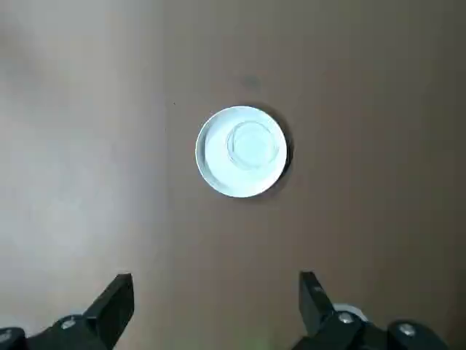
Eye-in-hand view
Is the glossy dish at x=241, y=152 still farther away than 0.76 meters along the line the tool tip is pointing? no
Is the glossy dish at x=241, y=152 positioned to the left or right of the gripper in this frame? right
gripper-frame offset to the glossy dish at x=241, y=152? 0.022 meters to the right, then 0.054 meters up, then 0.437 meters forward
